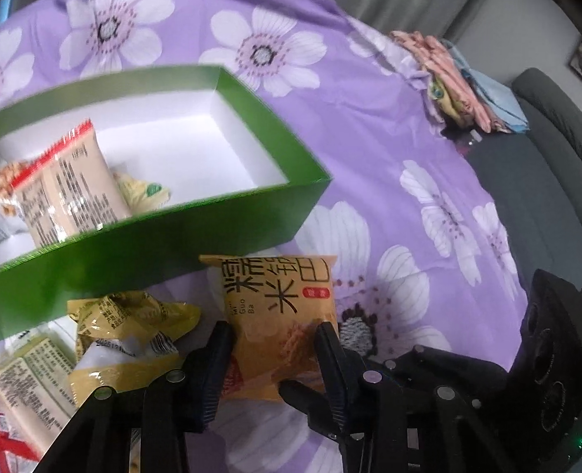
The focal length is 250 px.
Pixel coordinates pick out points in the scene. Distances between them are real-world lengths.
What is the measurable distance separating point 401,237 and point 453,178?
0.449 m

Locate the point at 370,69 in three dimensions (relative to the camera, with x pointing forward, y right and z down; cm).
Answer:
(44.4, 17.4, -36.4)

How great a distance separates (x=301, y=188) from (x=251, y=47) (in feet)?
1.362

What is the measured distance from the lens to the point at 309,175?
0.564 feet

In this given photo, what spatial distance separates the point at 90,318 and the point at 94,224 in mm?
61

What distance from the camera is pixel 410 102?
51.0 cm

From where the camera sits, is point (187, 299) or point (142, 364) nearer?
point (142, 364)

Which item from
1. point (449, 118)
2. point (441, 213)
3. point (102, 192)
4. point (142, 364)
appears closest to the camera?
point (142, 364)

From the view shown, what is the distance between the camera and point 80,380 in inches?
2.60

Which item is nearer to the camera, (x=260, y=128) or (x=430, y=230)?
(x=260, y=128)

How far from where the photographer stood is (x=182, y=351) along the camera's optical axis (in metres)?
0.129

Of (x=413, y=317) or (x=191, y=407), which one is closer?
(x=191, y=407)

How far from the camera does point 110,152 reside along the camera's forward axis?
0.636 ft

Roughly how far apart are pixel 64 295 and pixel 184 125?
0.223 m

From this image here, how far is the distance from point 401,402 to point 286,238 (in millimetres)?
151

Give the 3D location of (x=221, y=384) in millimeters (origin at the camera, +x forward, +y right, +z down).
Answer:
(81, -26, 55)

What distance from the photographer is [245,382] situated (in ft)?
0.337

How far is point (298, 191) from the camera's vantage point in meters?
0.150

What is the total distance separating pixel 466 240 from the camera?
38.1 centimetres

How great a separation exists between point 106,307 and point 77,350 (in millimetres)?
26

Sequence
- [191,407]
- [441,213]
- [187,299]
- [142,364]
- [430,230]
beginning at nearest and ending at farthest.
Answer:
[191,407] → [142,364] → [187,299] → [430,230] → [441,213]

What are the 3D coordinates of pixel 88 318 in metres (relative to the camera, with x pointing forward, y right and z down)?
(0.078, -0.085, 0.032)

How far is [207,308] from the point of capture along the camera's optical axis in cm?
15.3
